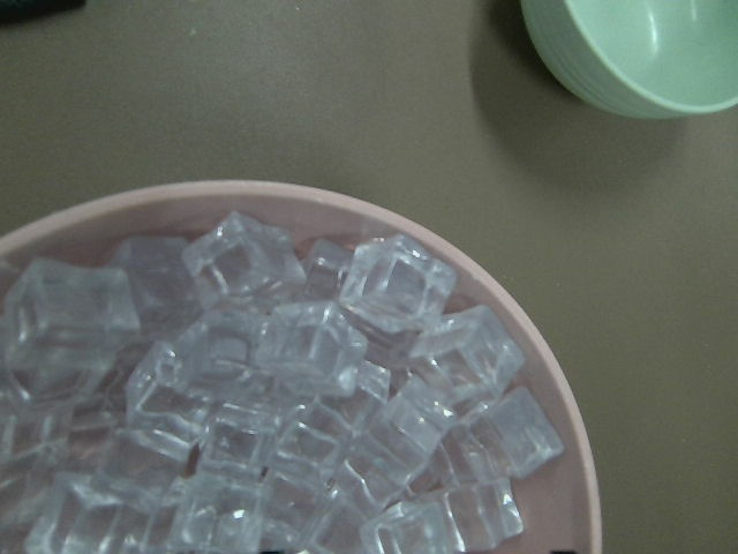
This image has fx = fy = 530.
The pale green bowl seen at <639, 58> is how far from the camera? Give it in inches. approximately 11.1 in
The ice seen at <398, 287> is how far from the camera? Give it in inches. approximately 5.9 in
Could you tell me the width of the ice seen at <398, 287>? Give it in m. approximately 0.029 m
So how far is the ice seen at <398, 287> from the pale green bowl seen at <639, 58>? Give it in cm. approximately 22.3 cm
